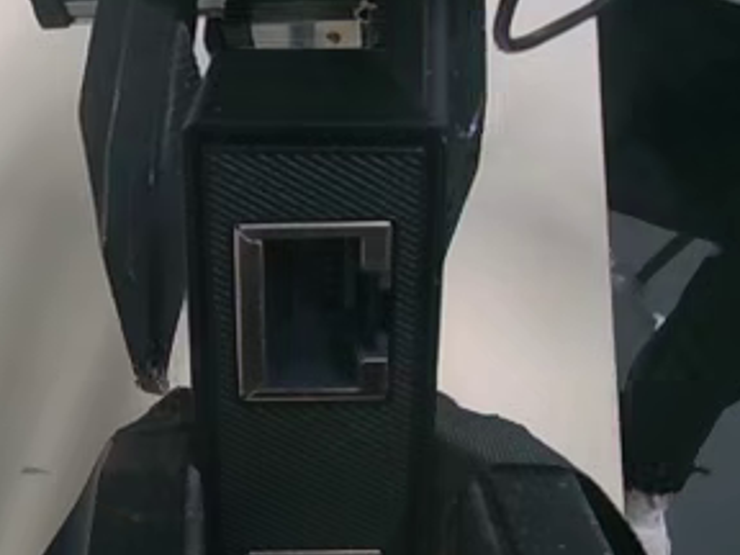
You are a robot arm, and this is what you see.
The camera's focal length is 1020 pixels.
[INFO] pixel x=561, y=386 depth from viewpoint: 36.1 centimetres
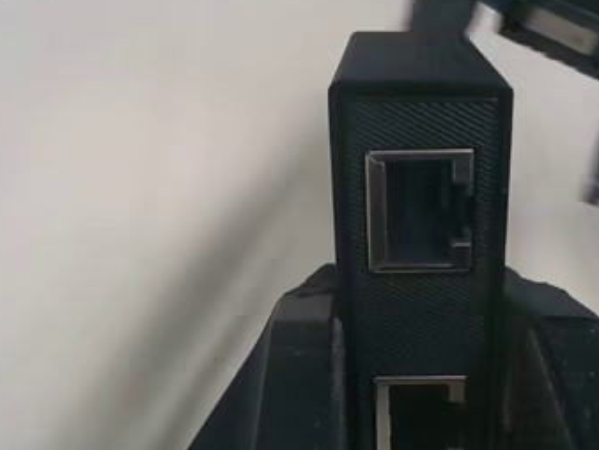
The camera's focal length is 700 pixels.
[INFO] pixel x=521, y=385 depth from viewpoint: 7.4 centimetres
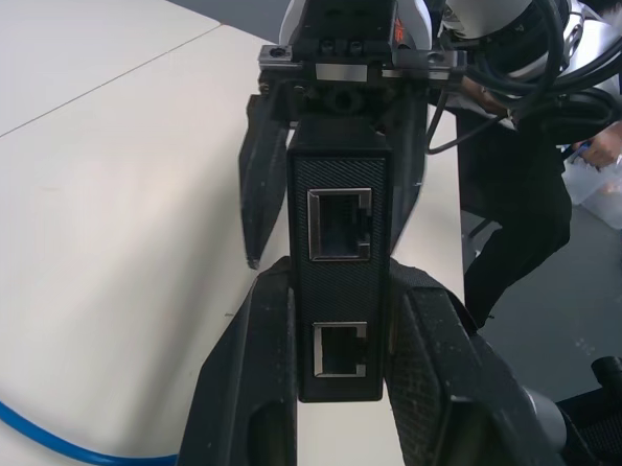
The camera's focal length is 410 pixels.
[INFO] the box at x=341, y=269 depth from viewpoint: 8.2 centimetres
